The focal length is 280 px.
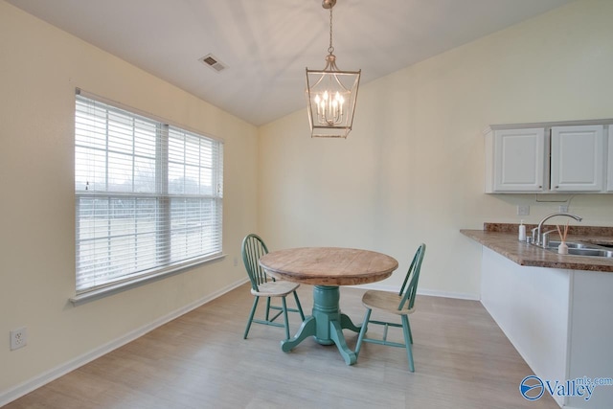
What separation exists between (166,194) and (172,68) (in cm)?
119

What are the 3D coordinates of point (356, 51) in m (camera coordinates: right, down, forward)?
(0.56, -1.70, 3.16)

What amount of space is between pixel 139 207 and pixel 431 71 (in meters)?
3.73

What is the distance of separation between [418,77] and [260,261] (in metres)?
3.16

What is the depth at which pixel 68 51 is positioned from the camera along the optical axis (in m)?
1.99

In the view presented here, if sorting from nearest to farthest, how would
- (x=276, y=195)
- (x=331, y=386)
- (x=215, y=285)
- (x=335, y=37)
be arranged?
(x=331, y=386), (x=335, y=37), (x=215, y=285), (x=276, y=195)

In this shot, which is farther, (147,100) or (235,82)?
(235,82)

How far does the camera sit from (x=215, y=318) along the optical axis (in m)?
2.92

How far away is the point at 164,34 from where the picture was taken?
87.7 inches

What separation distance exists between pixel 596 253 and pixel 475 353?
131 cm

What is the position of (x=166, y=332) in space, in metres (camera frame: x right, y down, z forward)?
(-1.28, 1.17, 2.60)

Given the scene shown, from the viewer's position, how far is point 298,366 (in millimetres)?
2088

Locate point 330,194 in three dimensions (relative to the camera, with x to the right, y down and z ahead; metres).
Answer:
(0.35, -0.14, 4.13)

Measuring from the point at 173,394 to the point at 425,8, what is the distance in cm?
369

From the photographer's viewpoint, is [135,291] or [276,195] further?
[276,195]

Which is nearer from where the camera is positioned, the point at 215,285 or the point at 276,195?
the point at 215,285

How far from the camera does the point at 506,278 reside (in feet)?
8.91

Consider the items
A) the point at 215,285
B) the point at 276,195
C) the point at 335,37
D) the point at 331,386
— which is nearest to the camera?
the point at 331,386

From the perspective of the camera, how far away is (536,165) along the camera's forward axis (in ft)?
9.88

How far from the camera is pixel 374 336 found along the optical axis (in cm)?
252

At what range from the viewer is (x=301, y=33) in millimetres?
2645

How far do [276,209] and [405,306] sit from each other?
8.95 feet

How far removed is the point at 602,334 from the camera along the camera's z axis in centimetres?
166
